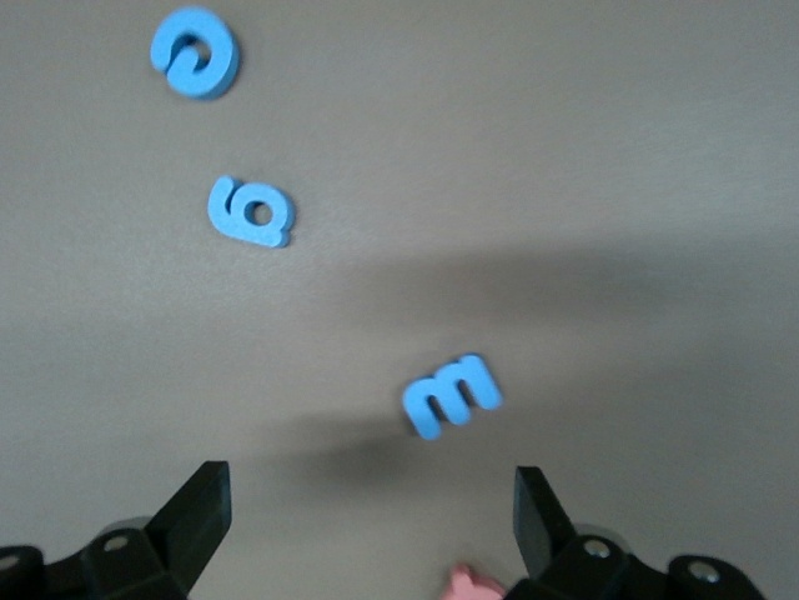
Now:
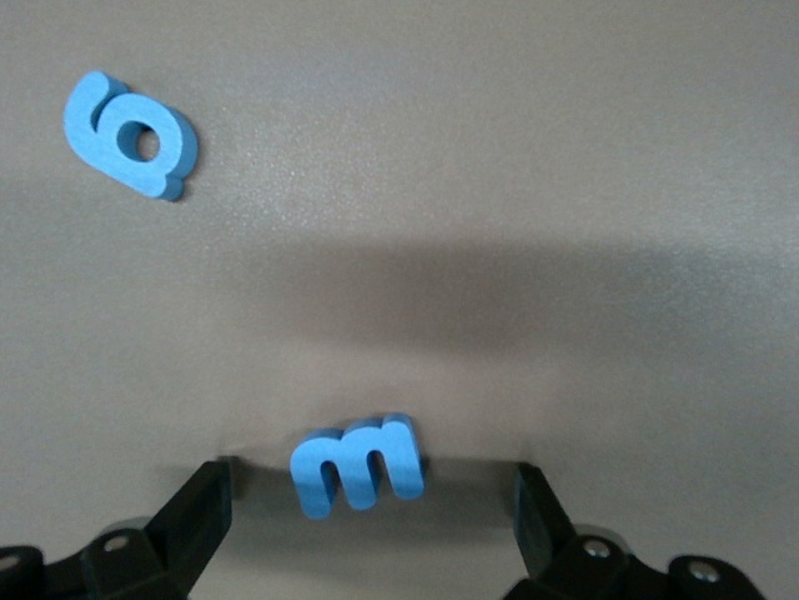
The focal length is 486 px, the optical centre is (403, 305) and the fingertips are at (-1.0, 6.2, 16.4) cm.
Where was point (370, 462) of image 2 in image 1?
[458, 388]
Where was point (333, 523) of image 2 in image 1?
[442, 442]
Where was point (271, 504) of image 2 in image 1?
[393, 439]
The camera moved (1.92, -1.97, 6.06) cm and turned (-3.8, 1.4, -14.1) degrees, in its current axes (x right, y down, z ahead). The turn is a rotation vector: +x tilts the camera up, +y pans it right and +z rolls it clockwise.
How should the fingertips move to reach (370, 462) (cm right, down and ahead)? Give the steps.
Same point in image 1: (458, 388)
Lens distortion: small
Without the rotation = (458, 388) rotated by (3.8, -1.4, 14.1) degrees = (428, 365)
Shift in y = 365 - 462 = -97 px
Pixels from centre = 365 - 305 = 60 px
Depth = (focal length * move down - pixels from centre * move ahead) / shift = (486 * (-1.97) - 60 * 6.06) / (-97) = (-957.42 - 363.6) / (-97) = -1321.02 / (-97) = 13.6 cm
Right of the camera = (x - centre x) * depth / focal length = (370 - 403) * 13.6 / 486 = -0.9 cm
Down from the camera = (y - centre y) * depth / focal length = (462 - 305) * 13.6 / 486 = 4.4 cm
From the fingertips = (right, down, depth) - fingertips = (-0.9, 4.4, 13.6) - (-1.0, 6.2, 16.4) = (0.1, -1.8, -2.8) cm
If I closed now, would that point be between the fingertips? no
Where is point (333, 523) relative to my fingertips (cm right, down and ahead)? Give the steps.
Same point in image 1: (442, 442)
Lens distortion: small
Without the rotation = (442, 442) rotated by (3.8, -1.4, 14.1) degrees = (400, 412)
Shift in y = 412 - 523 = -111 px
Pixels from centre = 412 - 305 = 107 px
Depth = (focal length * move down - pixels from centre * move ahead) / shift = (486 * (-1.97) - 107 * 6.06) / (-111) = (-957.42 - 648.42) / (-111) = -1605.84 / (-111) = 14.5 cm
Right of the camera = (x - centre x) * depth / focal length = (333 - 403) * 14.5 / 486 = -2.1 cm
Down from the camera = (y - centre y) * depth / focal length = (523 - 305) * 14.5 / 486 = 6.5 cm
From the fingertips = (right, down, depth) - fingertips = (-2.1, 6.5, 14.5) - (-1.0, 6.2, 16.4) = (-1.1, 0.3, -1.9) cm
If I closed now, would that point be between the fingertips? yes
